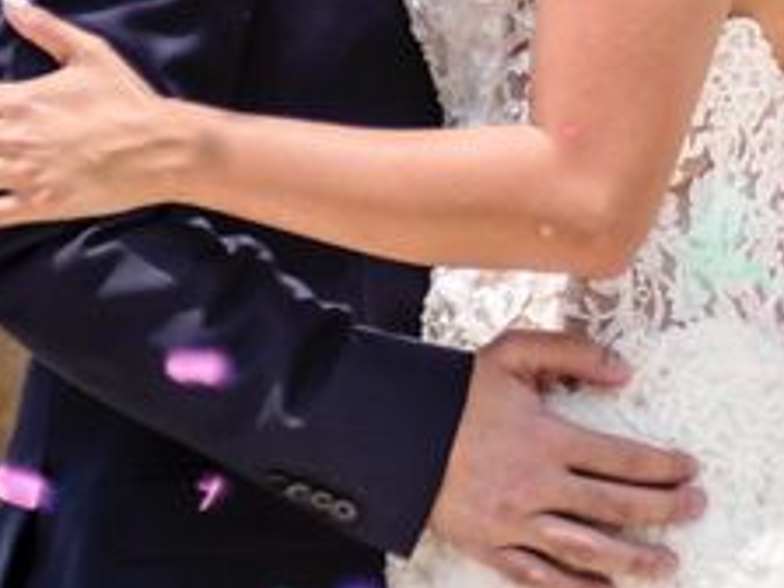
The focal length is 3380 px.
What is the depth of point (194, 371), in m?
2.78
